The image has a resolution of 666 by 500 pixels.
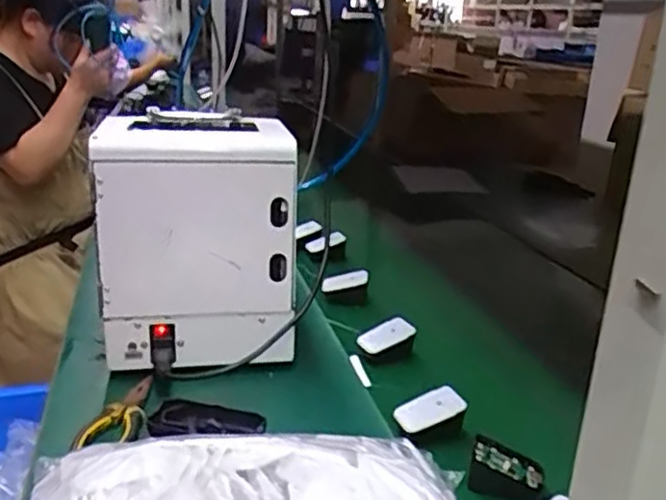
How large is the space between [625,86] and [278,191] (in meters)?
1.724

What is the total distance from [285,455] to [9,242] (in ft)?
4.207

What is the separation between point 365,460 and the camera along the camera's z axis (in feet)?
1.758

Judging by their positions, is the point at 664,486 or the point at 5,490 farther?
the point at 5,490

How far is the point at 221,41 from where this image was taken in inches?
100.00

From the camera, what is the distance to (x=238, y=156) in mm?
734

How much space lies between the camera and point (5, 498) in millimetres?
790

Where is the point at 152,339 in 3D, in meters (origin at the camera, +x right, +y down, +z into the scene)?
(-0.207, 0.103, 0.783)

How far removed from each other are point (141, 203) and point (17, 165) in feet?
2.860

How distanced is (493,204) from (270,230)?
105.1 cm

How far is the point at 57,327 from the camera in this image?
156.4 centimetres

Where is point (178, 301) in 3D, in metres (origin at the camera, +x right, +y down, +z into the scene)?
(-0.173, 0.058, 0.765)

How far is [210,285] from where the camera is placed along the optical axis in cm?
76.9

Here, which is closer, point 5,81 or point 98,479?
point 98,479

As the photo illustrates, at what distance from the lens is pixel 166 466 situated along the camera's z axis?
52.5 centimetres

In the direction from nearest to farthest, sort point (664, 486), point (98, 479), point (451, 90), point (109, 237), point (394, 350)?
point (664, 486) → point (98, 479) → point (109, 237) → point (394, 350) → point (451, 90)

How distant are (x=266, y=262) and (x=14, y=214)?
1.035 metres

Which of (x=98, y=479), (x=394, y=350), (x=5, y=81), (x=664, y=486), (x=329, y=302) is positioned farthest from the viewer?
(x=5, y=81)

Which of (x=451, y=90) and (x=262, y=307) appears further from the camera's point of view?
(x=451, y=90)

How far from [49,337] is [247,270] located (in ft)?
3.217

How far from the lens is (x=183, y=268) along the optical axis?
29.70 inches

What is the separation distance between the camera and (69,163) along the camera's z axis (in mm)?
1640

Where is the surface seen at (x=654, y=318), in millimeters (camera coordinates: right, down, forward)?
(130, 28, 275)
